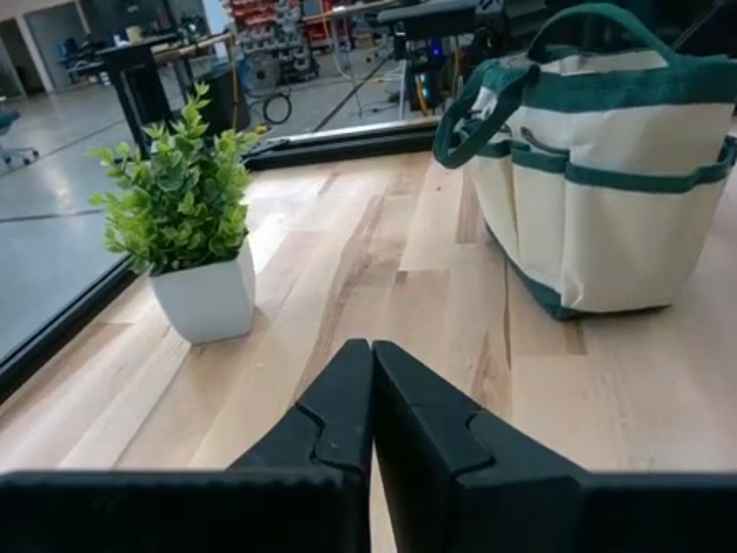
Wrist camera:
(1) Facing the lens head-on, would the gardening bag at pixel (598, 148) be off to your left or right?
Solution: left
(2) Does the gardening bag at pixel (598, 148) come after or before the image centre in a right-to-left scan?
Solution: before
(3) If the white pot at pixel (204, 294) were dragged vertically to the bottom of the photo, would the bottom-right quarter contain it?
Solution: no
